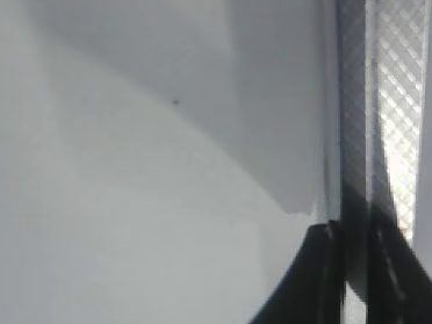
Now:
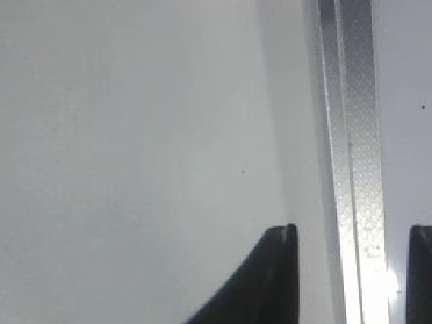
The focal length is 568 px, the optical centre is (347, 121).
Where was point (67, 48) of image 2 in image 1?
out of view
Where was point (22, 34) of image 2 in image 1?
out of view
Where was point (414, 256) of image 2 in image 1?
on the gripper
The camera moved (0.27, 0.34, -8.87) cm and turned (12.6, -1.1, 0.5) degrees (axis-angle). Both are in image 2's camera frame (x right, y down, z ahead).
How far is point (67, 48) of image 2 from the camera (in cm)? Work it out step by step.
Same point in image 1: out of view, so can't triangulate
Depth ≈ 17.9 cm
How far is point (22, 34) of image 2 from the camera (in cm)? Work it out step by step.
Same point in image 1: out of view, so can't triangulate
Depth ≈ 17.7 cm
